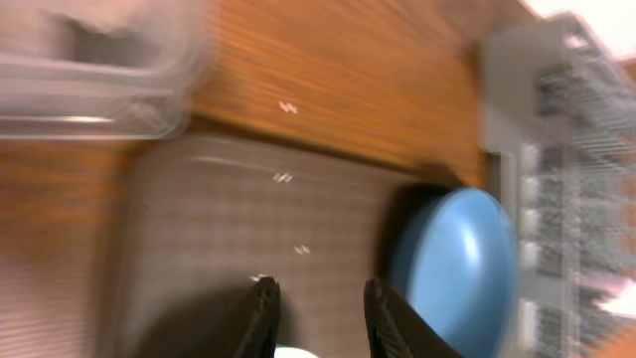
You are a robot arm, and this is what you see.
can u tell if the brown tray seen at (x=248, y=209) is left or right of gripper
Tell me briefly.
Left, no doubt.
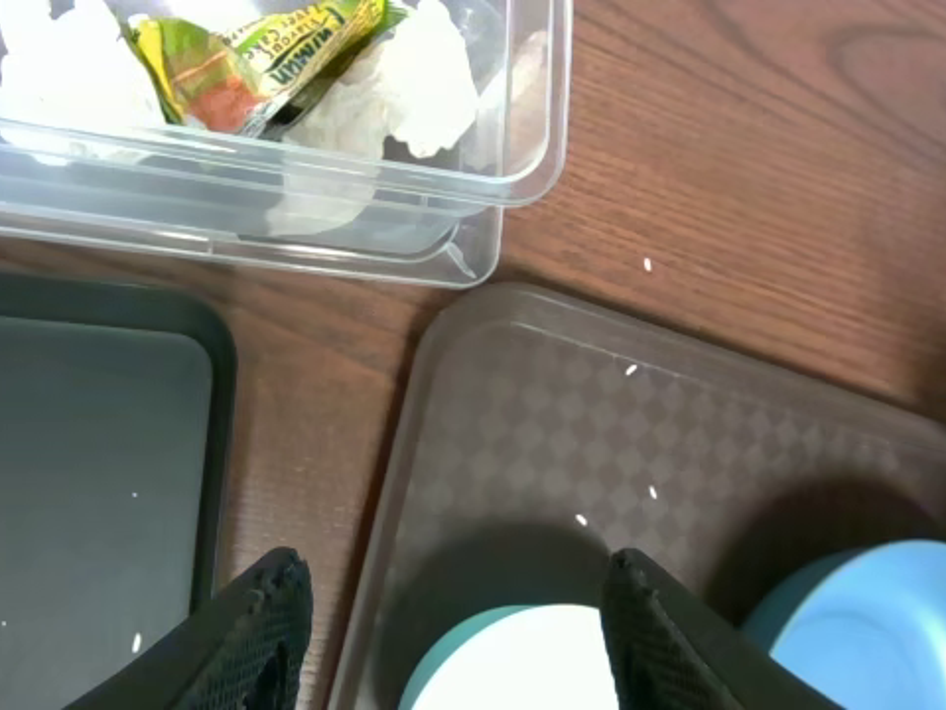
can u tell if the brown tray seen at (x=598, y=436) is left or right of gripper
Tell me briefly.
Right, no doubt.
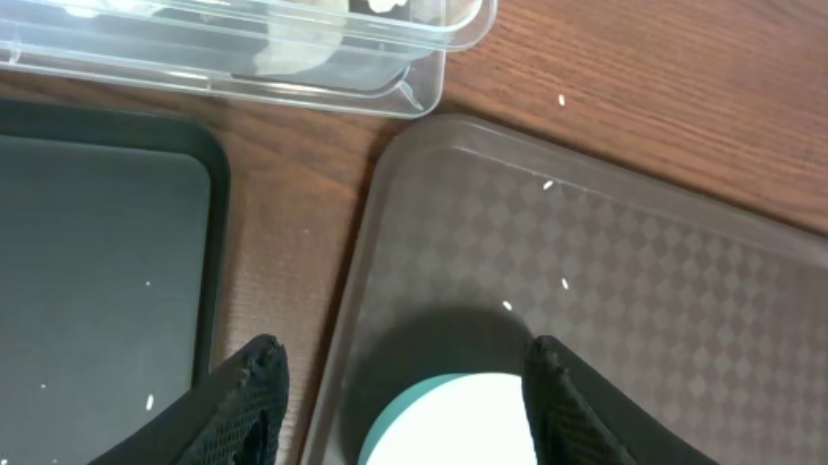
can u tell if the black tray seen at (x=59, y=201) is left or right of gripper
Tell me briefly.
Left, no doubt.
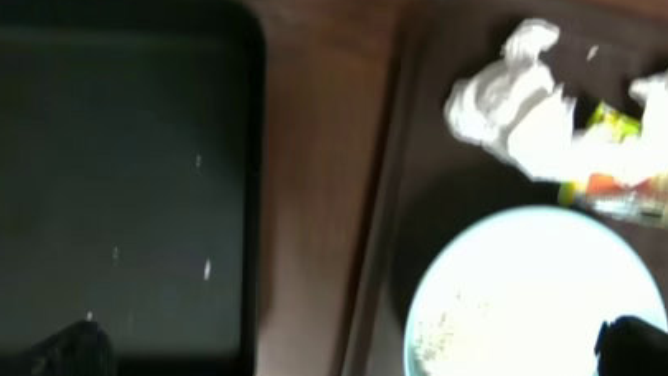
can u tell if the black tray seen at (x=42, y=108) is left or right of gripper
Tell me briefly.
Left, no doubt.
